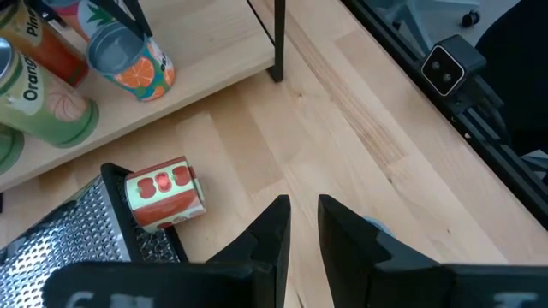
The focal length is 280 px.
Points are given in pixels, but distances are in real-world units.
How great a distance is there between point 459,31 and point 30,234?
5.361ft

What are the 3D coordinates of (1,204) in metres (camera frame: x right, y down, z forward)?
(-0.350, 0.061, 0.351)

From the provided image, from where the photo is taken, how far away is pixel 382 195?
0.285 meters

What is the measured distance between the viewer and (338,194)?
292mm

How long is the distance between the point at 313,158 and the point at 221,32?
0.195 metres

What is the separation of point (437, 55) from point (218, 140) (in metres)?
0.257

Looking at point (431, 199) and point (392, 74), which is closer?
point (431, 199)

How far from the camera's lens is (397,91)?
0.328 metres

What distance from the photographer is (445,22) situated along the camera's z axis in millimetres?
1315

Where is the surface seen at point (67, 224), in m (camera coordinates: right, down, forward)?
(-0.190, 0.062, 0.249)

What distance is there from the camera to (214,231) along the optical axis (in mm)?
297

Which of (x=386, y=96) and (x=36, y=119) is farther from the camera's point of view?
(x=386, y=96)

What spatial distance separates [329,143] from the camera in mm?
315

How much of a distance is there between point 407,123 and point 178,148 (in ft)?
0.890

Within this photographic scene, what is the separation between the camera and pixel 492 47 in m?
0.538

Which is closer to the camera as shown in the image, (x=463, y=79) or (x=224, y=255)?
(x=224, y=255)

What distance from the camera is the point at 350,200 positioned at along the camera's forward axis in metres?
0.288
